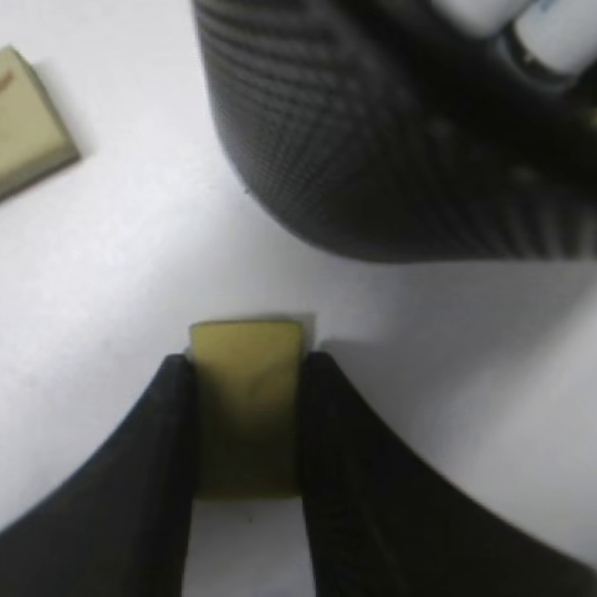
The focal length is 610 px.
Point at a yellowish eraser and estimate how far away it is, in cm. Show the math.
Location: (245, 397)
Edge pixels: (247, 322), (247, 498)
Size in pixels = 498 − 322 = 176 px
Real size ≈ 3.2 cm
Depth = focal length × real size / size in pixels = 610 × 3.2 / 176 = 11.1 cm
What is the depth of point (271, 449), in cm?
11.2
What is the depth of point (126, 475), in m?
0.078
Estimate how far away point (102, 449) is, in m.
0.085
